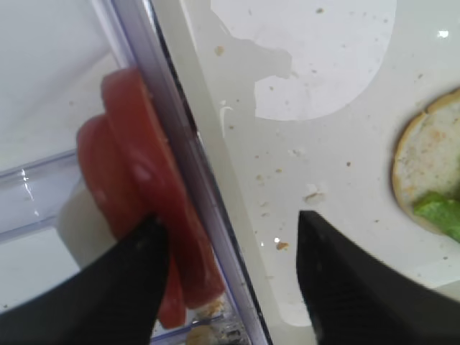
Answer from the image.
### In which direction and by how much should the end effector translate sideways to align with the tomato slice at (141, 139) (centimetres)?
My estimate is 2.7 cm left.

### Measure how far the tomato slice at (141, 139) sits above or below the gripper's centerline in the wrist view. (in centimetres)
Approximately 3.7 cm up.

